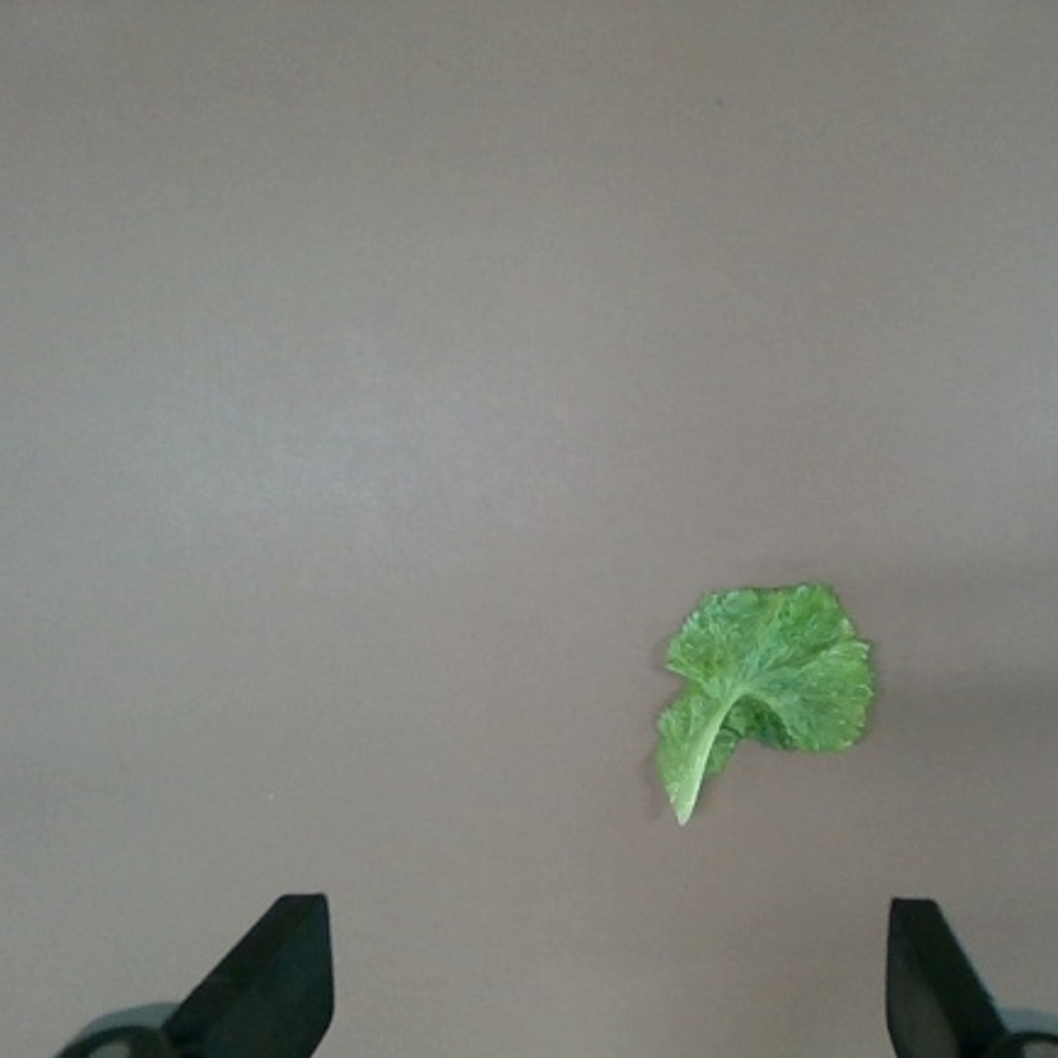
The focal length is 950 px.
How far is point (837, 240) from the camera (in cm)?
59.4
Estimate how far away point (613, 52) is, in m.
0.58
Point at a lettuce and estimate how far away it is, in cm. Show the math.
Position in the image: (771, 659)
Edges: (659, 726), (853, 636)
Span in the image = √((853 - 659)² + (726 - 636)²) = 214 px
Real span ≈ 13.9 cm
Depth = focal length · real span / span in the image = 950 · 13.9 / 214 = 61.7 cm
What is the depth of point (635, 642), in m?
0.62
